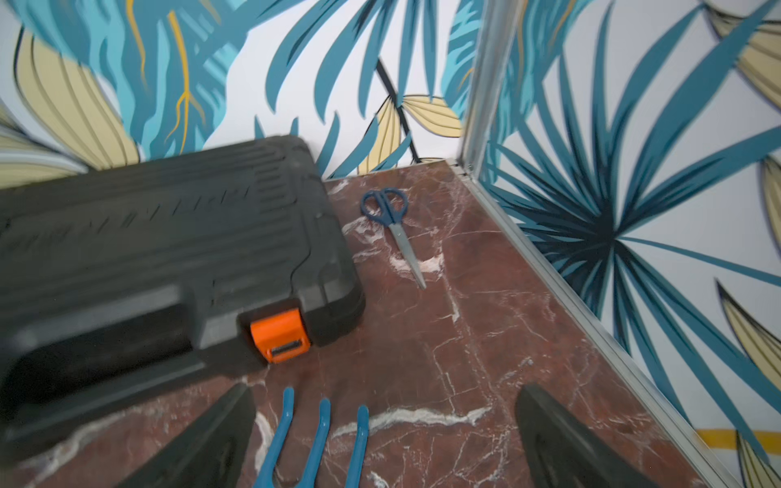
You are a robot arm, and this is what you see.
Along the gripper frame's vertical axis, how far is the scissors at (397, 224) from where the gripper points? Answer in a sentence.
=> For the arm to point straight at the scissors at (397, 224), its up/down shift in the gripper's own frame is 2.2 inches down.
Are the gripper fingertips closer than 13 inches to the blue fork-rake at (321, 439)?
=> Yes
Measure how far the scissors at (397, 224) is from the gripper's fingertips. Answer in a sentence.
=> Right now, the scissors at (397, 224) are 11.0 inches from the gripper tips.
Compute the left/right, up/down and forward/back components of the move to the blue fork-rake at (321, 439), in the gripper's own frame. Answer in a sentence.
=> The TCP reaches the blue fork-rake at (321, 439) after a tool-frame translation of 1.9 inches left, 5.4 inches down and 2.5 inches forward.
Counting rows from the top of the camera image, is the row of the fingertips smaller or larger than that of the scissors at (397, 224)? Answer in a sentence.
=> The row number is larger for the fingertips.
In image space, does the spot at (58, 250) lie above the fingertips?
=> Yes.
